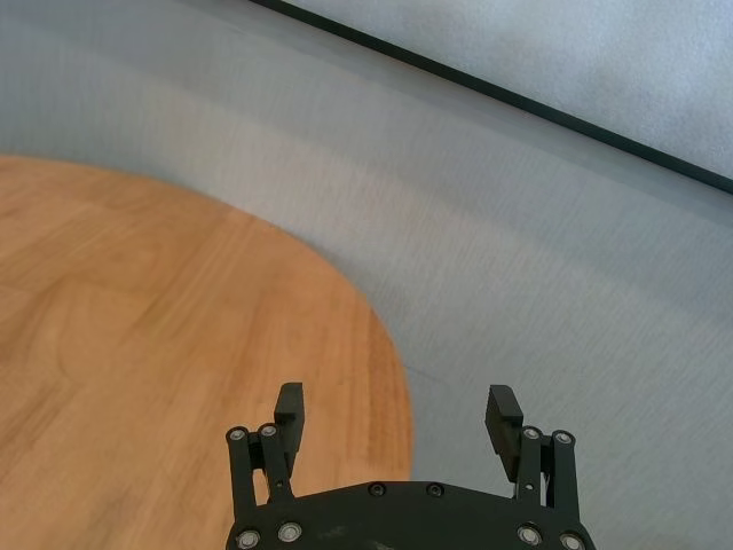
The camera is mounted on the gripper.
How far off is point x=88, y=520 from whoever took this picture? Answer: 0.23 m
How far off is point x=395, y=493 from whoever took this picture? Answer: 0.11 m
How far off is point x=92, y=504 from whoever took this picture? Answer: 0.23 m
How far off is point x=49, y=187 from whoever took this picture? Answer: 0.49 m
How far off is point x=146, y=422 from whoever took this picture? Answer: 0.29 m
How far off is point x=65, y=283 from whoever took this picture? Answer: 0.37 m
